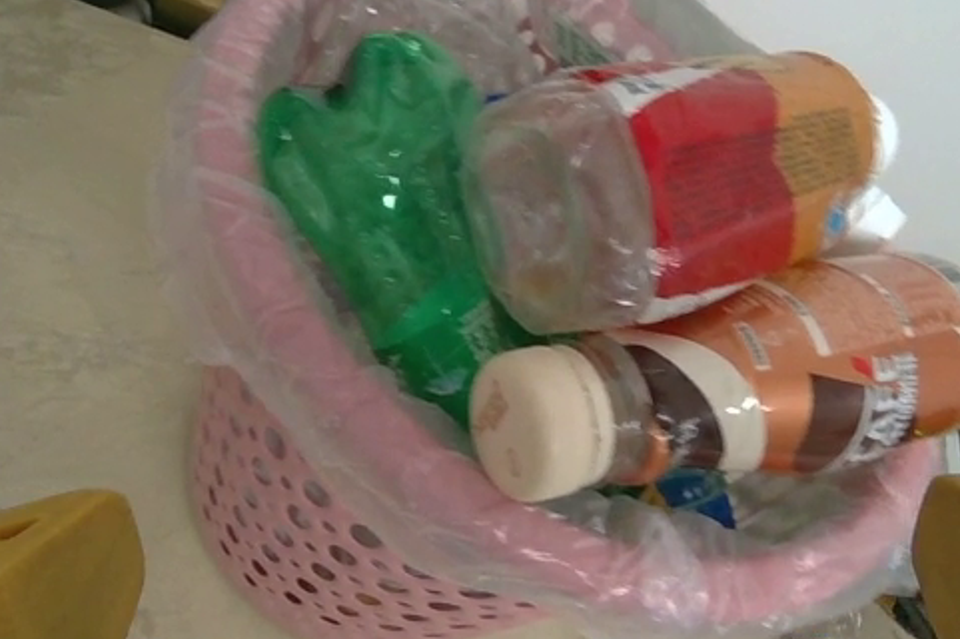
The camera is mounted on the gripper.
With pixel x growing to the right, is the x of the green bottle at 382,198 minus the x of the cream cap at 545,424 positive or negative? negative
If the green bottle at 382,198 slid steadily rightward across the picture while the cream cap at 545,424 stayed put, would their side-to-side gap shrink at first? yes
